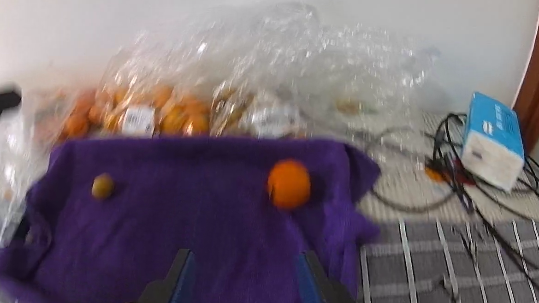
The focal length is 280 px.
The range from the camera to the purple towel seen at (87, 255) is 10 inches.
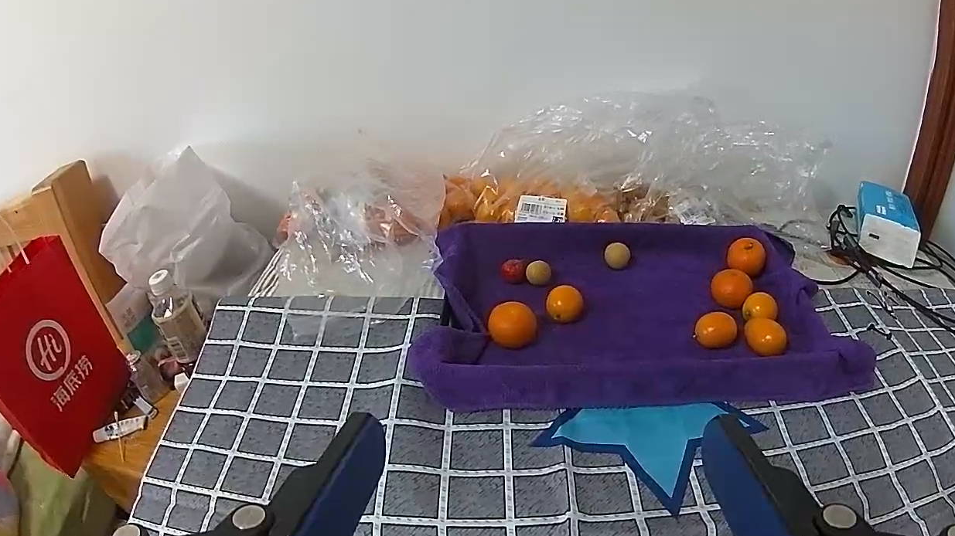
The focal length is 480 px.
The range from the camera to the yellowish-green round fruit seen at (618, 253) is 19 inches.
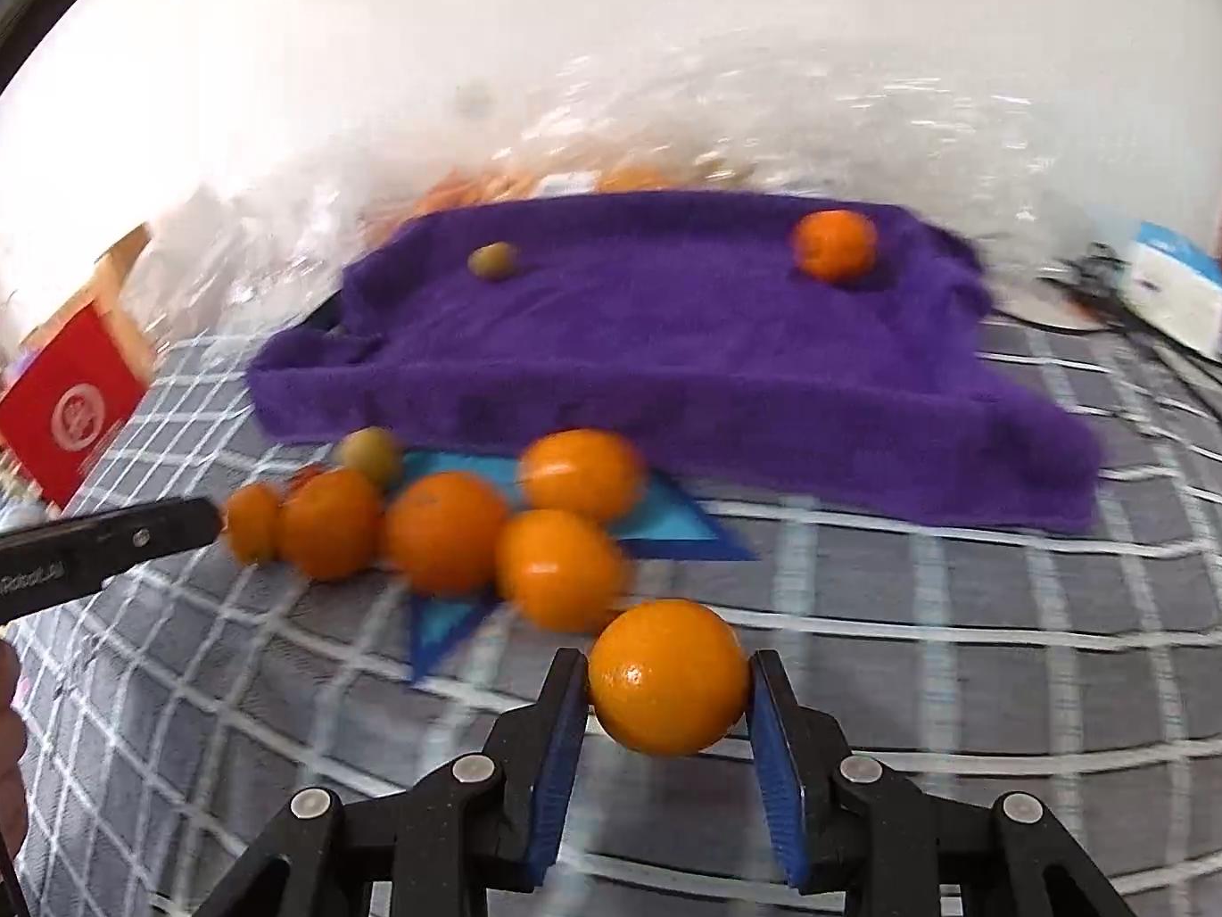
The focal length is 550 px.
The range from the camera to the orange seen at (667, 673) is 4 inches.
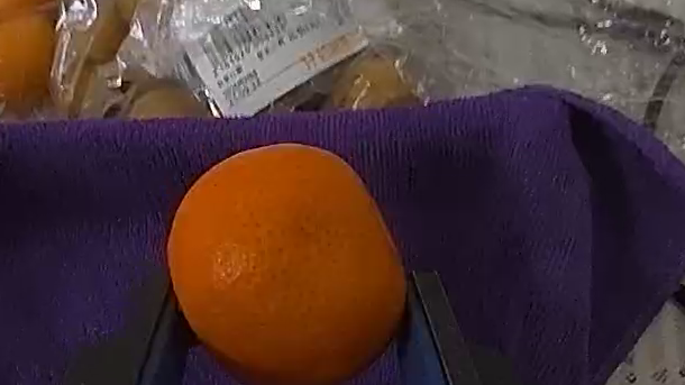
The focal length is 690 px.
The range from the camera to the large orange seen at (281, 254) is 4 inches.
